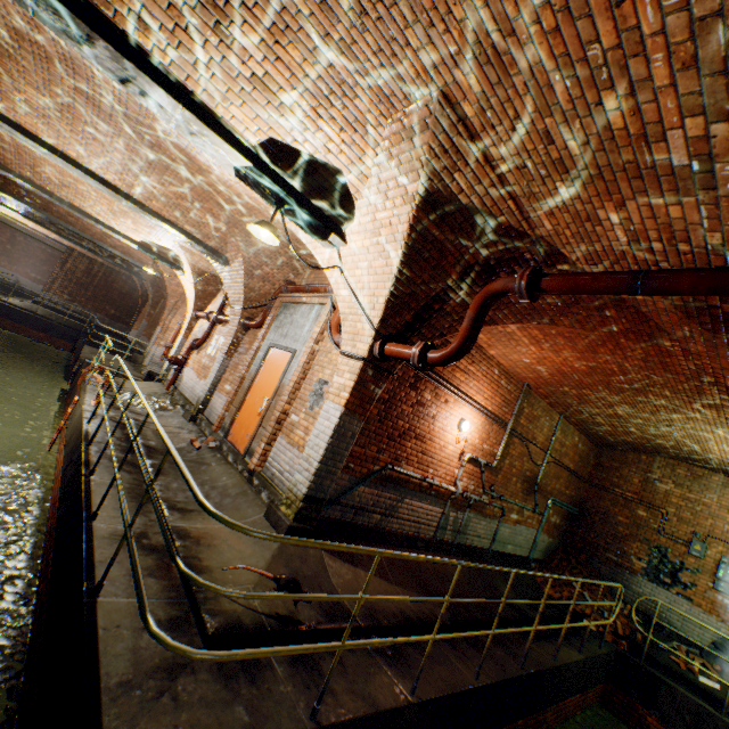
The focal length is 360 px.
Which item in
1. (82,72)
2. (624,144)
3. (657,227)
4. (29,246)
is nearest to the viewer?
(624,144)

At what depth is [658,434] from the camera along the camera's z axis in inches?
341

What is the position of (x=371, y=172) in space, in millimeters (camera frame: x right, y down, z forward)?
(80, -2067, 3926)

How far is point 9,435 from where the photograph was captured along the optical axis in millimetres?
15867

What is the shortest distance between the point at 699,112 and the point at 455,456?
599cm

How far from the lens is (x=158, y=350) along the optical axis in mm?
16578

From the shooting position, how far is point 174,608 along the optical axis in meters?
3.26

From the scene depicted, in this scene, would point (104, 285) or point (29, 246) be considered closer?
point (104, 285)

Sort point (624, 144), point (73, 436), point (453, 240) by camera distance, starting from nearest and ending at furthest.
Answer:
point (624, 144), point (453, 240), point (73, 436)

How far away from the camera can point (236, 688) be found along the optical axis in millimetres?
2742

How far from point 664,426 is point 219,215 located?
411 inches

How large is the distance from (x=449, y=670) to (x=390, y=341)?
13.1 ft

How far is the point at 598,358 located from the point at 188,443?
794 centimetres

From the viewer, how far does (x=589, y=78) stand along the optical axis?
2.28 m

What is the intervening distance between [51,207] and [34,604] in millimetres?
15027

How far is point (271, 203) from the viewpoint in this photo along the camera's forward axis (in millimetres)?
4797

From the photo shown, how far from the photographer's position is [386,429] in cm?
590

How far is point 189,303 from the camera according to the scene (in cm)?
1348

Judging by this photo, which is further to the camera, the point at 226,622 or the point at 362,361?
the point at 362,361

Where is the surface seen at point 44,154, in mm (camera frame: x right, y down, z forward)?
(-6067, -3991, 6922)

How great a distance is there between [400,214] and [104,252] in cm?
2076

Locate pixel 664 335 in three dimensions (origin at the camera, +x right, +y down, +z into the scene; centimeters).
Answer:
(380, -37, 461)

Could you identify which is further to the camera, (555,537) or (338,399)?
(555,537)
